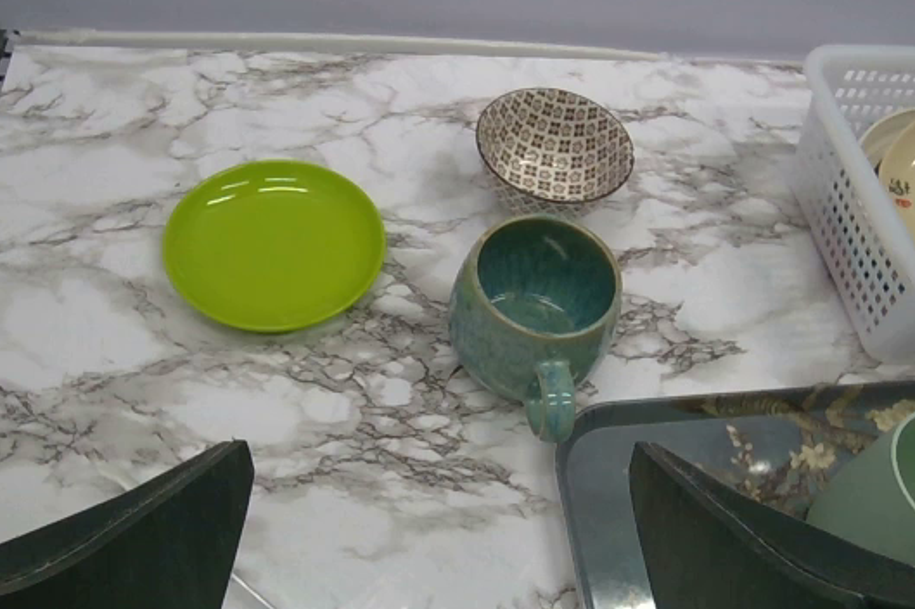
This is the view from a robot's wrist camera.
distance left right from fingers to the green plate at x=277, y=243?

left 13.0 centimeters

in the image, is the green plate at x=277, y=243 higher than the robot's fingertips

yes

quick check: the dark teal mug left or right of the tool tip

right

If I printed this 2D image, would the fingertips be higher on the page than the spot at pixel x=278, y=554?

yes

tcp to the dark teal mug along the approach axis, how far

25.7 centimeters

